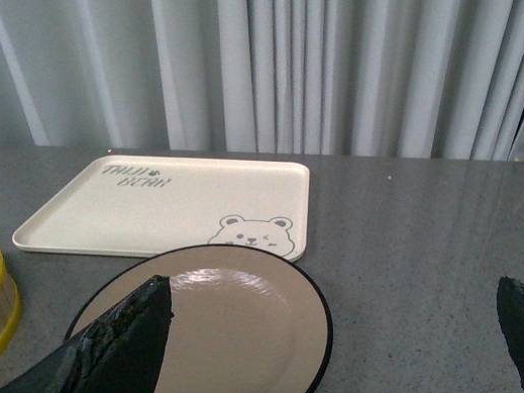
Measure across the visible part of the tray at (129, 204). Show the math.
True size ≈ 37.2 cm
Edge pixels: (48, 202), (307, 213)
Size in pixels = sqrt((307 - 48)^2 + (213 - 202)^2) = 259 px
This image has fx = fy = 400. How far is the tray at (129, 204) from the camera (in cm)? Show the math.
Depth = focal length * true size / size in pixels = 400 * 37.2 / 259 = 57.5 cm
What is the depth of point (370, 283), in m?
0.451
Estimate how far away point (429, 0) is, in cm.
61.7
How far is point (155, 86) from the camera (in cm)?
73.6
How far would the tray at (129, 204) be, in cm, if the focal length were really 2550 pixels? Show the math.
Depth = focal length * true size / size in pixels = 2550 * 37.2 / 259 = 366.3 cm
